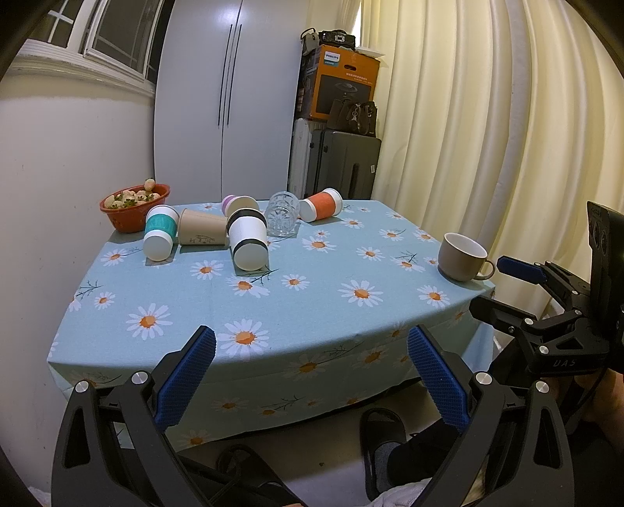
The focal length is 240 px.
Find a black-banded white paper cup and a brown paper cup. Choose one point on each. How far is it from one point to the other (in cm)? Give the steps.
Black-banded white paper cup: at (245, 227), depth ≈ 36.8 cm
Brown paper cup: at (198, 227), depth ≈ 39.0 cm
Offset across the image ≈ 9.7 cm
Depth offset = 39.0 − 36.8 = 2.2 cm
Total distance = √(offset across the image² + depth offset²) = √(9.7² + 2.2²) = 9.9 cm
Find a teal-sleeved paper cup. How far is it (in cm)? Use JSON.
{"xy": [161, 224], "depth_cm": 35.5}
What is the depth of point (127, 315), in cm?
24.7
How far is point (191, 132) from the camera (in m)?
1.32
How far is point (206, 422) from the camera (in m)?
0.28
